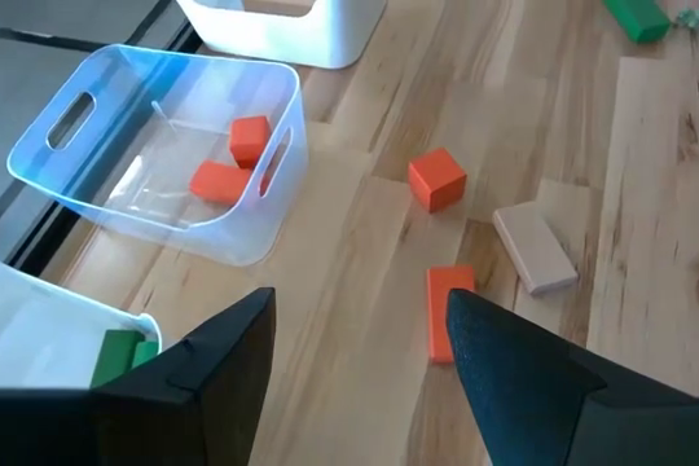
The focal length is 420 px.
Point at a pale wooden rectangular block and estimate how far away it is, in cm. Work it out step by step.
Location: (544, 267)
Opposite edges: (512, 208), (555, 287)
Size in the image = sqrt((555 - 512)^2 + (287 - 208)^2) = 90 px
True size: about 6.1 cm
Distance from the camera = focal length * true size / size in the image = 420 * 6.1 / 90 = 28.5 cm
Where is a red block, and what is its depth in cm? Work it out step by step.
Location: (435, 172)
Opposite edges: (425, 155), (450, 204)
Size in the image = sqrt((450 - 425)^2 + (204 - 155)^2) = 55 px
True size: about 4.0 cm
Distance from the camera = focal length * true size / size in the image = 420 * 4.0 / 55 = 30.5 cm
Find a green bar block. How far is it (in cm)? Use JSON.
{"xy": [642, 18], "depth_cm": 35.3}
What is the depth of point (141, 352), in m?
0.274
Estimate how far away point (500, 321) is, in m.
0.085
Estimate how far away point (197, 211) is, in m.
0.346
